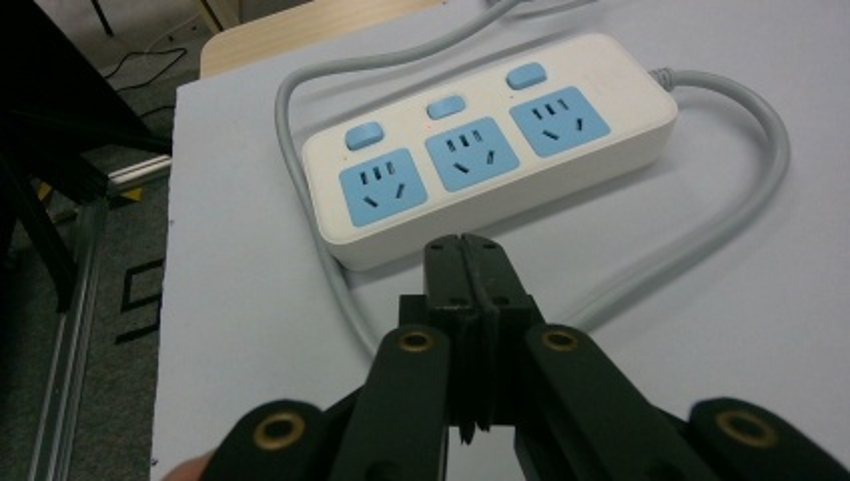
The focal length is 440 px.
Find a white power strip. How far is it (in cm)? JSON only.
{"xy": [538, 127], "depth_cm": 19.4}
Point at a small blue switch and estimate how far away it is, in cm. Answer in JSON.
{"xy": [526, 75], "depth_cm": 20.9}
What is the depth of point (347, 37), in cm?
30.5
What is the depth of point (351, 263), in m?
0.196
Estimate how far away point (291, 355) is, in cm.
19.1
